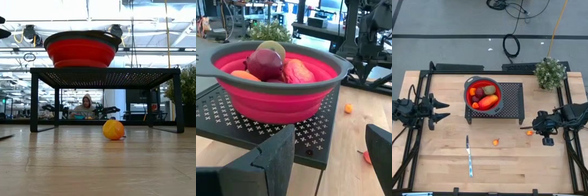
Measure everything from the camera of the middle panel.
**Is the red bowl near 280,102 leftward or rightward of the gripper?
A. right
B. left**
B.

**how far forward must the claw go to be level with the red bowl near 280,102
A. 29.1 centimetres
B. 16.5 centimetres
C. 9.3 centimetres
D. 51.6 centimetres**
C.

